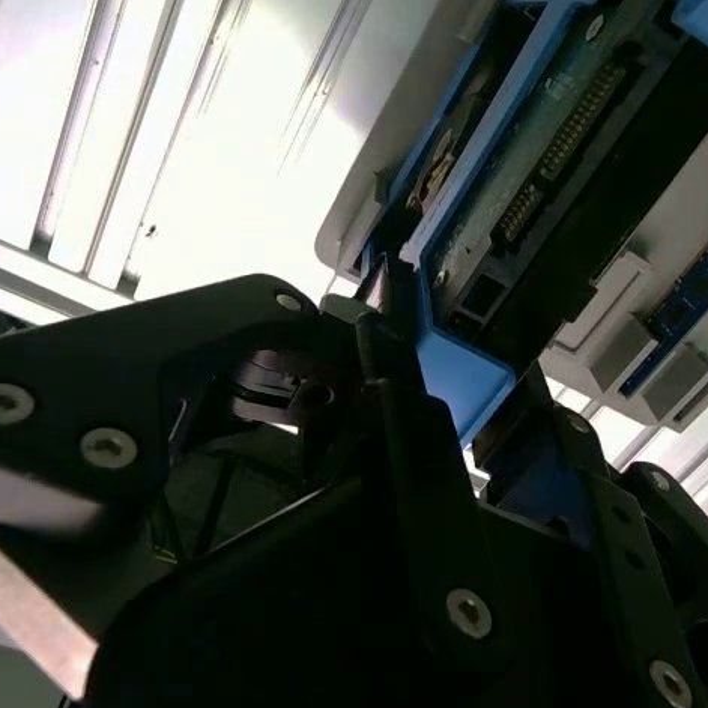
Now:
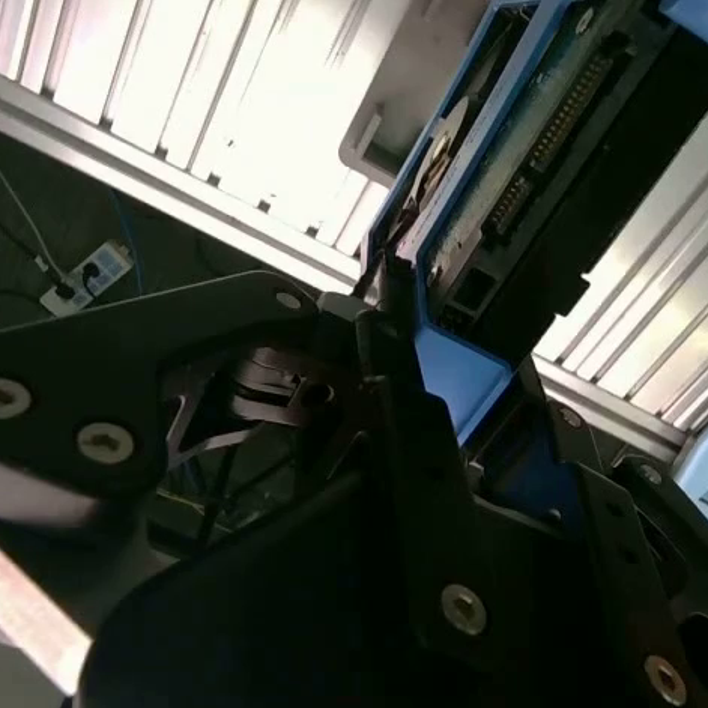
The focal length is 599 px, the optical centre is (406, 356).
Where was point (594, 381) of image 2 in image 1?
hidden
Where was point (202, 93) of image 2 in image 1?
[96, 159]
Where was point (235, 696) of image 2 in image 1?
on the gripper
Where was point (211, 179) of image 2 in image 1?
[123, 283]
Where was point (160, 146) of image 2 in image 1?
[38, 238]
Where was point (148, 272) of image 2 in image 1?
hidden
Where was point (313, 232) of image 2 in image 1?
hidden
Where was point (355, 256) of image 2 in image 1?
hidden
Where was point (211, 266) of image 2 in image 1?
hidden
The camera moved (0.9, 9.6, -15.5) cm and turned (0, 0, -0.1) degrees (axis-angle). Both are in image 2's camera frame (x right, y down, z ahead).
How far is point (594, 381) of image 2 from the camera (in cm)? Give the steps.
Match in image 1: hidden, so can't triangulate
Estimated depth ~ 53.8 cm
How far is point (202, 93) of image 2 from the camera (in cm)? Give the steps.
Match in image 1: (96, 159)
Lens distortion: small
Corrected for the turn = (96, 159) rotated by (0, 0, 0.1) degrees = (96, 158)
Parallax in x = 96 - 202 = -106 px
Pixels from centre = 96 - 406 = -310 px
Depth = (focal length * move right - pixels from centre * move ahead) / parallax = (599 * 0.9 - (-310) * (-15.5)) / (-106) = (539.1 - 4805) / (-106) = -4265.9 / (-106) = 40.2 cm
